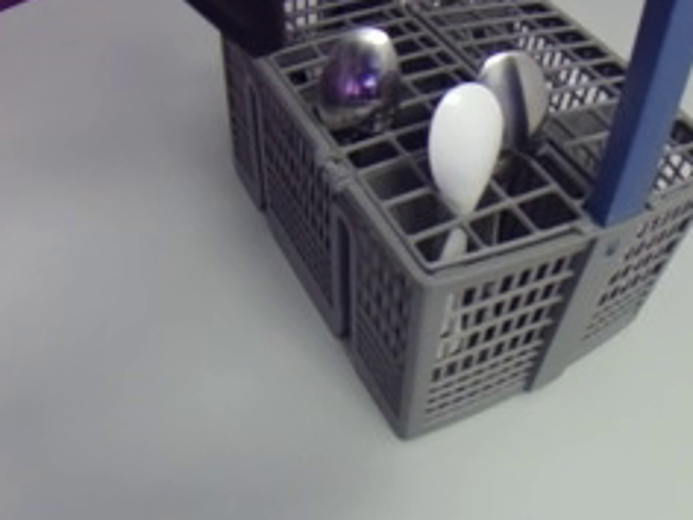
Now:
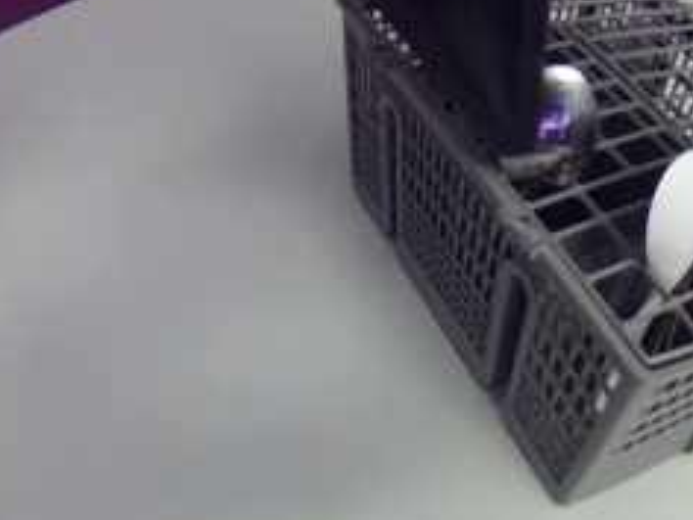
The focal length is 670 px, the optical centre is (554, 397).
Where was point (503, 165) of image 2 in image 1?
[325, 119]
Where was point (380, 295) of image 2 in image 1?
[252, 261]
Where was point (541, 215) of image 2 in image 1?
[353, 158]
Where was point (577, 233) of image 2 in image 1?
[384, 171]
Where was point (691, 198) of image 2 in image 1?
[470, 124]
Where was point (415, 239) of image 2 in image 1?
[277, 205]
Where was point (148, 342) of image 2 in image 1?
[49, 311]
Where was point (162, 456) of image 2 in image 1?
[56, 410]
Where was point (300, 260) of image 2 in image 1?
[184, 234]
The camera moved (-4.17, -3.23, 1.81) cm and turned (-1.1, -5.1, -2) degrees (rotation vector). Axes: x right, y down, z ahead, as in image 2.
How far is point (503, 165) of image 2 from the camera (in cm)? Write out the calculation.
In image 1: (325, 119)
Lens distortion: too large to triangulate
Depth ≈ 19.5 cm
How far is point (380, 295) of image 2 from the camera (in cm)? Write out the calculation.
In image 1: (252, 261)
Lens distortion: too large to triangulate
Depth ≈ 31.1 cm
